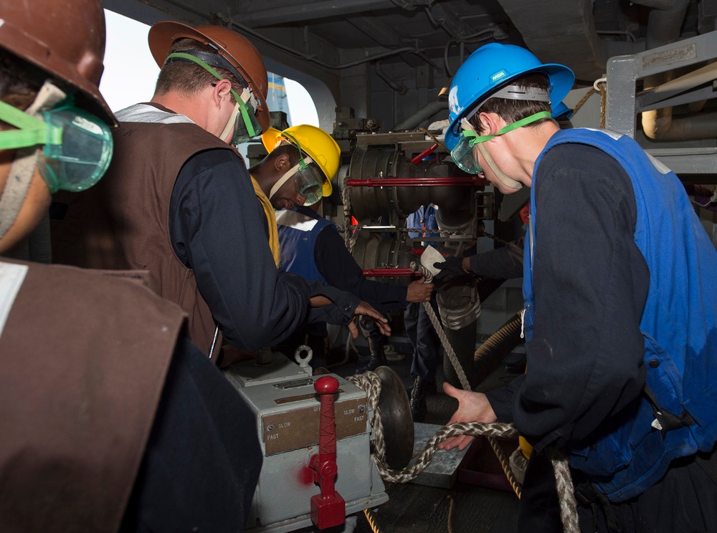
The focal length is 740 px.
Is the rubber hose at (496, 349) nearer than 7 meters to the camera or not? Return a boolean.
True

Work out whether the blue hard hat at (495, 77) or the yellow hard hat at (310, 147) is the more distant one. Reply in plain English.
The yellow hard hat, it's more distant.

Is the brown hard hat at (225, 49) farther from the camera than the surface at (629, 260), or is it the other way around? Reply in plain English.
That's the brown hard hat at (225, 49).

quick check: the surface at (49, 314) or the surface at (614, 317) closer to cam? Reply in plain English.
Pretty sure it's the surface at (49, 314).

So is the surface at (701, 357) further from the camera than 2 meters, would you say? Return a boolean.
False

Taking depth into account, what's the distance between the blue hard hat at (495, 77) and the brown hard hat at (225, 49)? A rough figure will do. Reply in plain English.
That's roughly 0.6 meters.

